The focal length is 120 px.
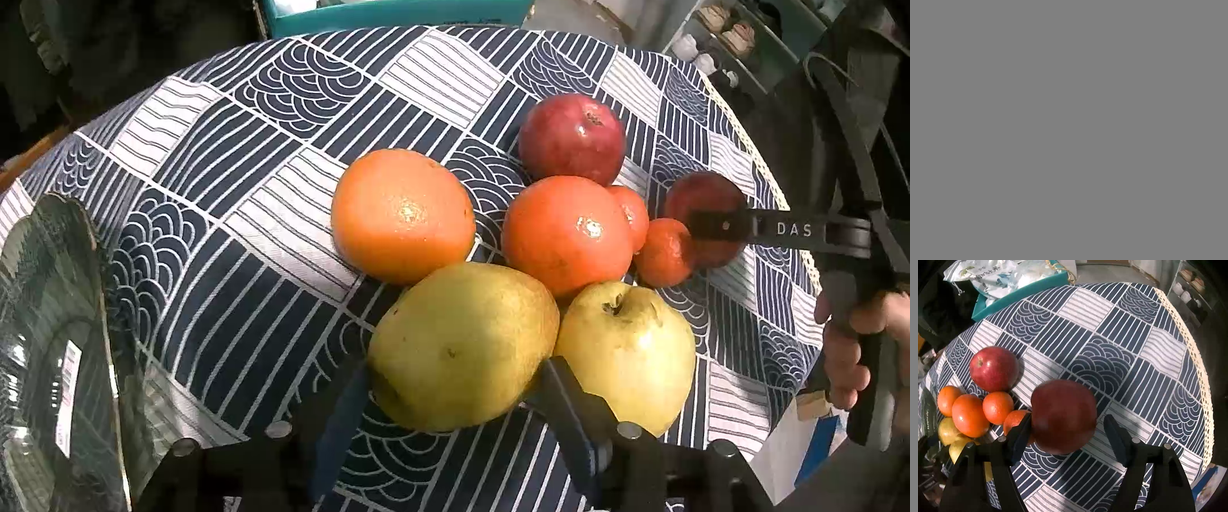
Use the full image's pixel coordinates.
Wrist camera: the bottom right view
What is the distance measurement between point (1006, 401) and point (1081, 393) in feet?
0.307

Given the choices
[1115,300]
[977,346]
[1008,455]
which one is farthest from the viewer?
[977,346]

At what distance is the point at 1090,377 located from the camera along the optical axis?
15.4 cm

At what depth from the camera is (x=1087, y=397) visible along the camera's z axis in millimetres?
99

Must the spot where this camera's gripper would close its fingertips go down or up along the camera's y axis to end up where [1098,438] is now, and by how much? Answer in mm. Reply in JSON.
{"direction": "down", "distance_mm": 28}

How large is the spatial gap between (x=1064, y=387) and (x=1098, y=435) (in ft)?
0.264

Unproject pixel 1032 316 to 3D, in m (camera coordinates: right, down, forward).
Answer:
(-0.063, -0.124, 0.181)

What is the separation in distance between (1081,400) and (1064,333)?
0.121 m

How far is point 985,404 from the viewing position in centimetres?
12.5

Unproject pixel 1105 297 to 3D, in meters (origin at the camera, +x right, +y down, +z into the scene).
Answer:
(0.066, -0.156, 0.163)

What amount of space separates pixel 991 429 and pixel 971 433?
0.142 ft

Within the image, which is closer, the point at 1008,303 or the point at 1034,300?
the point at 1034,300

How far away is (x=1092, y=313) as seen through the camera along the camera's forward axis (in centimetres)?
16.8

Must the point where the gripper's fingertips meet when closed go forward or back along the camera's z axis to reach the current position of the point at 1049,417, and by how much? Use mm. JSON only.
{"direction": "back", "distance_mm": 40}

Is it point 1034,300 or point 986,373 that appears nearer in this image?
point 986,373

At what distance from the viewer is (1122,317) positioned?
160 millimetres

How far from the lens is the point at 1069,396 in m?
0.093

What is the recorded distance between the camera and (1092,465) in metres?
0.122

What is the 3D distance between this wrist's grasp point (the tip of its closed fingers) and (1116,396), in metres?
0.065

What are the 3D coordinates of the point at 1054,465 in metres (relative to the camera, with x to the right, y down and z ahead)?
(-0.018, 0.103, 0.129)

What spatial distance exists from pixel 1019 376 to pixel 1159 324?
0.248 m

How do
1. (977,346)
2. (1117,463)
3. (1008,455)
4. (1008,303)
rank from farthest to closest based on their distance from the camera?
(1008,303) > (977,346) > (1117,463) > (1008,455)

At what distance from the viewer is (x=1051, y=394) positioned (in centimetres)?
9.4

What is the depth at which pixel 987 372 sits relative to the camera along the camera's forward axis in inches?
4.76

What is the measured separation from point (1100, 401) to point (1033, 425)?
86 millimetres

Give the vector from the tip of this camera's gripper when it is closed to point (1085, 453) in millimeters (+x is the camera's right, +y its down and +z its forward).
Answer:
(21, 48, 0)

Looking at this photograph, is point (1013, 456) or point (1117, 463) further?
point (1117, 463)
